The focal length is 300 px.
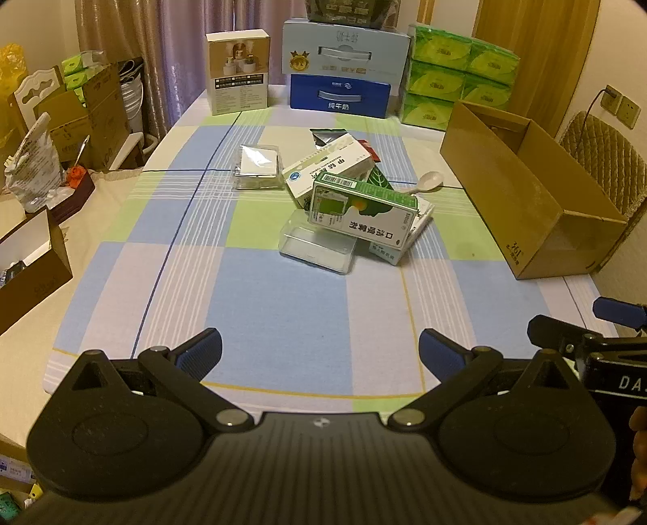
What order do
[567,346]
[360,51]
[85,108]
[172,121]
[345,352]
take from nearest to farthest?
[567,346], [345,352], [360,51], [85,108], [172,121]

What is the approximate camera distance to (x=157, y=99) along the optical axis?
1.372 meters

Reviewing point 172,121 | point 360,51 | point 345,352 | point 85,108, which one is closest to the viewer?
point 345,352

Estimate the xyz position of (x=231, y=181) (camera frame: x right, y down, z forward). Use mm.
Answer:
(-141, -121, 453)

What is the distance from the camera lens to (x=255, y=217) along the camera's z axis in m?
0.404

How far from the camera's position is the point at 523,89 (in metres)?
0.729

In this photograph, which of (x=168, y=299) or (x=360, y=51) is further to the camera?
(x=360, y=51)

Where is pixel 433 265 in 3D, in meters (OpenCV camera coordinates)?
(0.146, 0.009, 0.374)

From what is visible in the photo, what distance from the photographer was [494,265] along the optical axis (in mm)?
384

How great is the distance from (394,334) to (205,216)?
29.2 cm

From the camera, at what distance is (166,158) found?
0.487 meters

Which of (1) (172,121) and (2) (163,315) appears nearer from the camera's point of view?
(2) (163,315)

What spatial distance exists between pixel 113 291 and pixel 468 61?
30.81 inches

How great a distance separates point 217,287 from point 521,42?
41.78 inches

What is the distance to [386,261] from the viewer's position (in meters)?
0.371

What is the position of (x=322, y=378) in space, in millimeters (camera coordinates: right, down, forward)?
(2, 113, 268)

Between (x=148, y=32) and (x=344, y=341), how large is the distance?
5.746ft

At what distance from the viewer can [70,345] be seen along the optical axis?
245mm

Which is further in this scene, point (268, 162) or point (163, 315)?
point (268, 162)

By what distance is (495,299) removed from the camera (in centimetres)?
34.3

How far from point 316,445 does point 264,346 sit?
0.800ft

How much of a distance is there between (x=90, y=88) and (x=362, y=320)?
1.232 metres

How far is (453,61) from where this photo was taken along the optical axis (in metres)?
0.517
